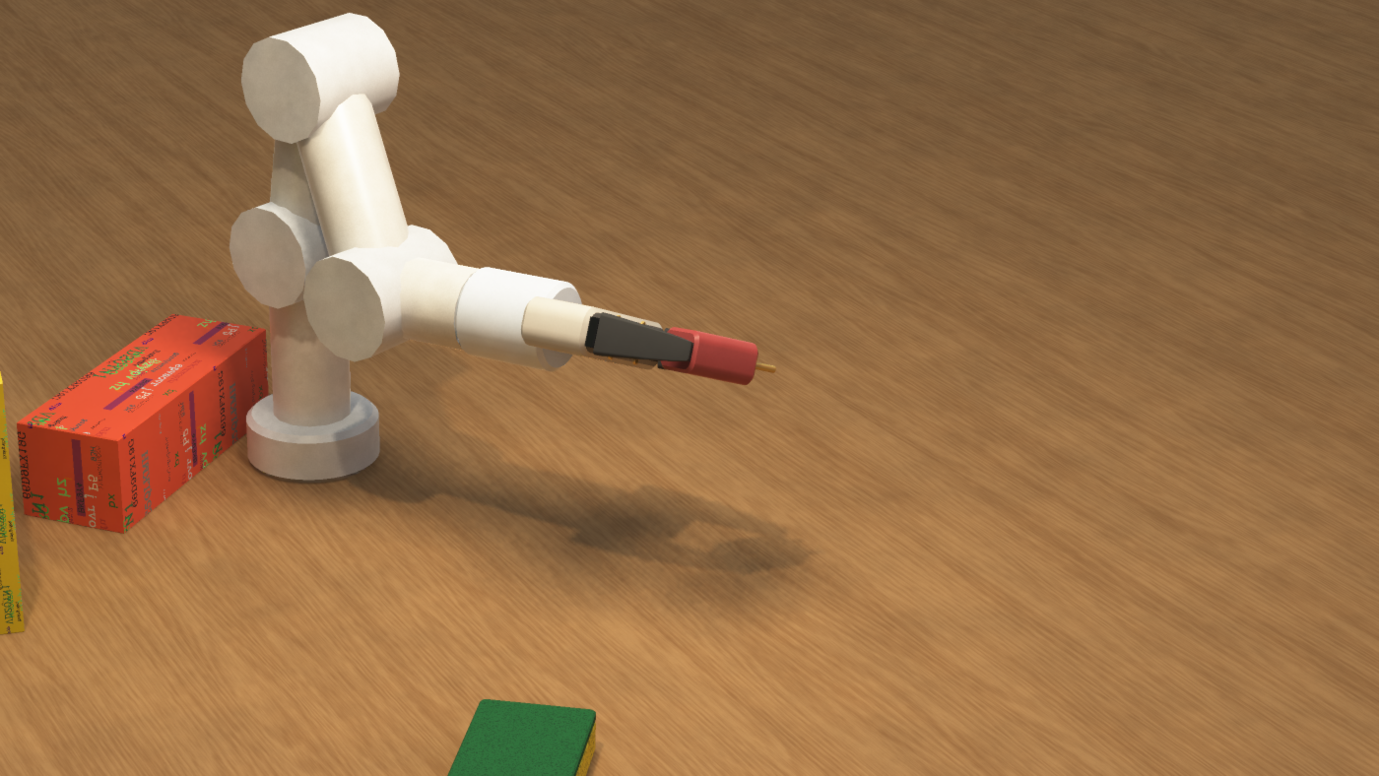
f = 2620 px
(1) For this image, determine the depth of the box located at (141,422). I need it in feet.
Solution: It's 5.6 feet away.
(2) From the camera's viewpoint, is the charger located at (718,357) closer in than the point at (1151,200)? (Y/N)
Solution: Y
(3) Given the point at (624,224) and the point at (1206,699), return the one closer to the camera.
Solution: It looks like the point at (1206,699) is nearer.
(4) Quick one: depth of the point at (519,599), in feet?
Solution: The depth is 5.3 feet.
(5) How much distance lies between the charger located at (718,357) and the box located at (141,422), point to point, in feet?
Solution: About 1.3 feet apart.
(6) Is the point at (1117,695) less than 3 feet out from the lens? (Y/N)
Solution: N
(7) So how far away from us is the point at (155,420) in this picture, in feet?
Solution: Maybe 5.6 feet.
